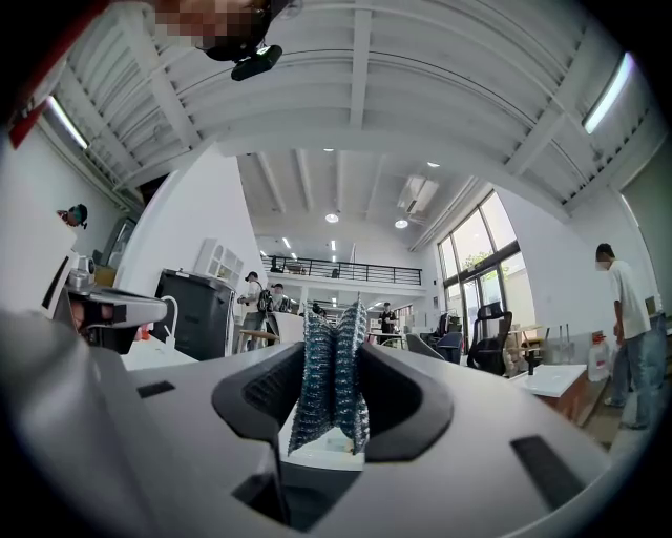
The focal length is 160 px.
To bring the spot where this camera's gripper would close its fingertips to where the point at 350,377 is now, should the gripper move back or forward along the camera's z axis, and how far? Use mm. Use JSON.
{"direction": "back", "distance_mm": 27}

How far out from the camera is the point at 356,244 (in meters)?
6.280

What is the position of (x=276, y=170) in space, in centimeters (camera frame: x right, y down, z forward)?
(-215.0, -344.8, 493.5)

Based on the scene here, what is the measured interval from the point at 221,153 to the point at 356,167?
167.68 inches

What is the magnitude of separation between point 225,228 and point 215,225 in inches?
9.85

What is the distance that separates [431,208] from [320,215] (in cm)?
430.0

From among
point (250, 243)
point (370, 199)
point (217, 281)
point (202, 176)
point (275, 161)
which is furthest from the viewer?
point (370, 199)

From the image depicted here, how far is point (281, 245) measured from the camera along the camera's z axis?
6.675 meters

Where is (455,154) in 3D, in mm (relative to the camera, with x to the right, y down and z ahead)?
(1071, -1034, 1078)

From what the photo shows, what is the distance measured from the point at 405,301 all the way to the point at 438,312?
54.05 inches

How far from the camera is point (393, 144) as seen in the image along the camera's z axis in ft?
3.700

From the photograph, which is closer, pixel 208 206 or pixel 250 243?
pixel 208 206

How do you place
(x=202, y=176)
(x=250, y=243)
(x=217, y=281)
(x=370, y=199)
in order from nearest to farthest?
(x=217, y=281) < (x=202, y=176) < (x=250, y=243) < (x=370, y=199)

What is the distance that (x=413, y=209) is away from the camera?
451.3 centimetres

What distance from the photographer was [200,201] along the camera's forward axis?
72.11 inches

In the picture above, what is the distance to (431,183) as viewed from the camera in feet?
12.487

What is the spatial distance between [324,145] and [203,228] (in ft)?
7.092

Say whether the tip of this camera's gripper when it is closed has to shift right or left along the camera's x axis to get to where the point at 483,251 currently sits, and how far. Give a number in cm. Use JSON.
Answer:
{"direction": "right", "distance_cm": 386.4}

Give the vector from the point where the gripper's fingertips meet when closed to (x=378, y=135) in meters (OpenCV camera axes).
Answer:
(0.344, -1.153, 0.966)

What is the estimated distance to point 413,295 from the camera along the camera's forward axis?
569.1 cm

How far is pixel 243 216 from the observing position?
3.048m

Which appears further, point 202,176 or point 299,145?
point 202,176

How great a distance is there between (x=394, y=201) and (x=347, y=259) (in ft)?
9.420

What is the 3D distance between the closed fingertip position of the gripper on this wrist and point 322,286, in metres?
5.946

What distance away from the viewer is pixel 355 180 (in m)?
4.962

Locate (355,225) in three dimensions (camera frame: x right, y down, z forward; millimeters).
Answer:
(739, -1779, 6463)

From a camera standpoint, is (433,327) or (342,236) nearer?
(433,327)
